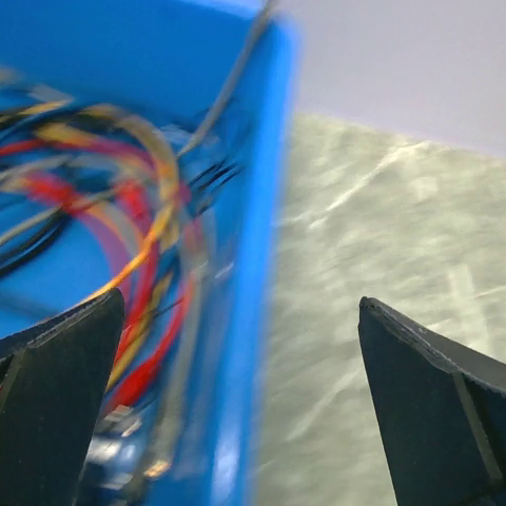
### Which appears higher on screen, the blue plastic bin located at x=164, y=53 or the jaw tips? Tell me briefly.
The blue plastic bin located at x=164, y=53 is higher in the image.

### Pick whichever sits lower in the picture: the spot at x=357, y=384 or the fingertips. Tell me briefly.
In the picture, the spot at x=357, y=384 appears lower than the fingertips.

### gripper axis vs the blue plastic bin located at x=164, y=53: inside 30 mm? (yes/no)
no

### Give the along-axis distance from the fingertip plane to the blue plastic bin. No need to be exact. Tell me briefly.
262 mm forward.

